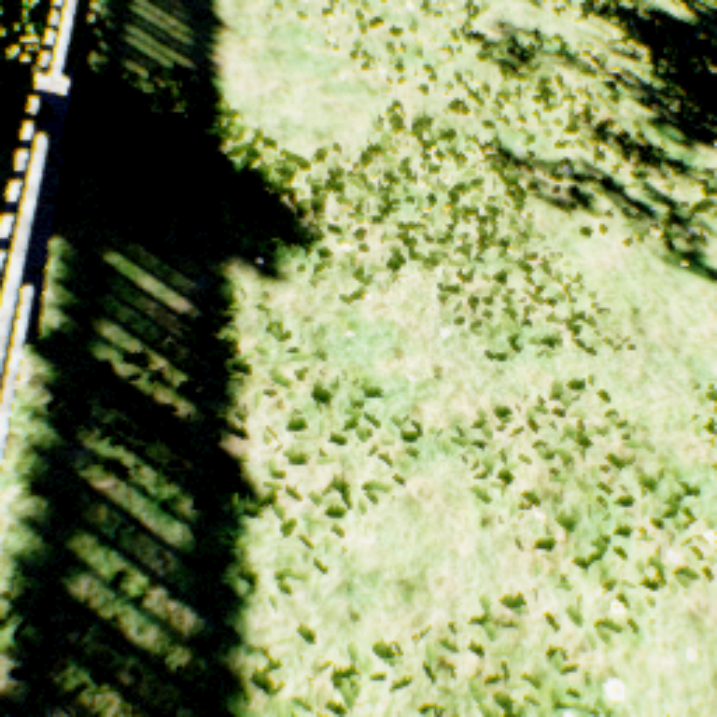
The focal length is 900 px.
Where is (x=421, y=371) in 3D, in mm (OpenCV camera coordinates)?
(395, 76, 5329)

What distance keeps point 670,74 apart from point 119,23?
6900mm

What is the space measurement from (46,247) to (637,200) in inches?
212

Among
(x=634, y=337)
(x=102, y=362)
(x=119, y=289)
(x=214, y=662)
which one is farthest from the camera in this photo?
(x=634, y=337)

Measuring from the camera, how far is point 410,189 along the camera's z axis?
6837 mm

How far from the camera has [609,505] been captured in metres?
4.98

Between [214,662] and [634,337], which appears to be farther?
[634,337]

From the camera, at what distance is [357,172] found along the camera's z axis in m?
6.71

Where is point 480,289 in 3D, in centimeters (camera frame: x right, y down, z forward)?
(86, -47, 614)

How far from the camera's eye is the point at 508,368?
561 cm

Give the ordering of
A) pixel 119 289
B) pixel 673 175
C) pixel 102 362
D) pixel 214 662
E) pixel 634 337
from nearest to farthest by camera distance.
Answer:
pixel 214 662, pixel 102 362, pixel 119 289, pixel 634 337, pixel 673 175

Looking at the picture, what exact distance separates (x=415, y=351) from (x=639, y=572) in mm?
1823

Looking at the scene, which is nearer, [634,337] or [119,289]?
[119,289]

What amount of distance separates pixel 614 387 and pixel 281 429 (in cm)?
239

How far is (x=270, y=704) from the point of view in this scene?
3.58m

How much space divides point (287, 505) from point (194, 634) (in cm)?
81

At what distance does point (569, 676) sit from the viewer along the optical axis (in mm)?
4076

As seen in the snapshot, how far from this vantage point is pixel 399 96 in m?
7.95

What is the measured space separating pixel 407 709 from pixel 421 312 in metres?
2.69

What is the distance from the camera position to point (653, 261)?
724 centimetres

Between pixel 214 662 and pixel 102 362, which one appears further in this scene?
pixel 102 362

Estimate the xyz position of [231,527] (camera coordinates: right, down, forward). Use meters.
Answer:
(-0.56, 0.77, 4.13)

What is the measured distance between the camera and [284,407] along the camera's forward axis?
4.78 meters
